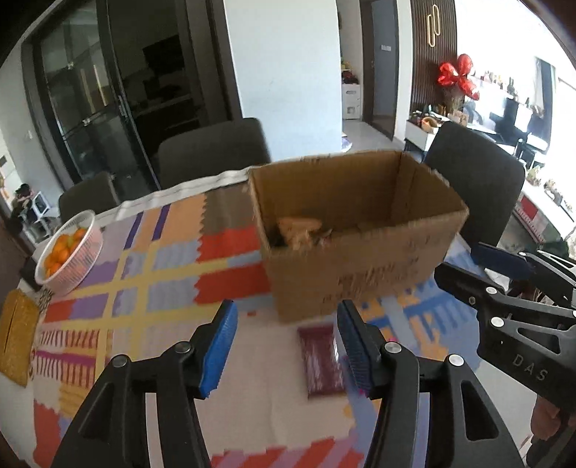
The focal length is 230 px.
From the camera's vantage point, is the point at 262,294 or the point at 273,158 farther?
the point at 273,158

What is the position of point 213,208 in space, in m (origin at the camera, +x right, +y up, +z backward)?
(-0.170, 0.060, -0.494)

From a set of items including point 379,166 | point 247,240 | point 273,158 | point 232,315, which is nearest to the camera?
point 232,315

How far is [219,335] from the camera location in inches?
3.44

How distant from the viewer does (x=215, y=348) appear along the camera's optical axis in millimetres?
81

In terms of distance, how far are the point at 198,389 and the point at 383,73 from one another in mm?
3700

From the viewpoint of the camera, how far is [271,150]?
136.8cm

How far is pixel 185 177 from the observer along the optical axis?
26.77 inches

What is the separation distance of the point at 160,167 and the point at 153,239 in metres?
0.35

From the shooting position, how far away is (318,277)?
0.693 feet

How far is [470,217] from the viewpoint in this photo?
0.57 m

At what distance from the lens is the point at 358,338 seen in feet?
0.28

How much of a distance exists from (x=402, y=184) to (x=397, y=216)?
6.0 centimetres

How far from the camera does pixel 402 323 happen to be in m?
0.26

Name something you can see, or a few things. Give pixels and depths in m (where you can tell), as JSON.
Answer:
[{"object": "brown cardboard box", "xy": [363, 269], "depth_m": 0.220}, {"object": "yellow box", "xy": [14, 339]}, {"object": "bright patchwork cloth", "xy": [150, 291], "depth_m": 0.340}, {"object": "dark red snack pack", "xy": [321, 360], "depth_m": 0.239}]

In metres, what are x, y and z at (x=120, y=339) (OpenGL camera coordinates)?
(-0.283, -0.172, -0.271)

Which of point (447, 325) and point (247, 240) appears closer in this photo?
point (447, 325)

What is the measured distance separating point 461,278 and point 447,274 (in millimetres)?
13
